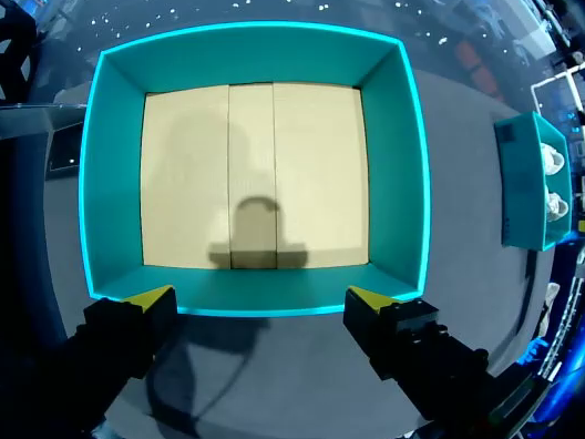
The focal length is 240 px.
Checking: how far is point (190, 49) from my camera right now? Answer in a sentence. From where the picture was taken, point (190, 49) is about 20.3 cm away.
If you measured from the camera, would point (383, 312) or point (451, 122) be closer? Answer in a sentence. The nearer to the camera, of point (383, 312) and point (451, 122), is point (383, 312).
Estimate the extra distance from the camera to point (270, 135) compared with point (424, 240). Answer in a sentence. The depth of point (270, 135) minus the depth of point (424, 240) comes out to 10.3 cm.
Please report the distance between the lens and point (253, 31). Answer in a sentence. The range from the camera to point (253, 31) is 19.0 cm.
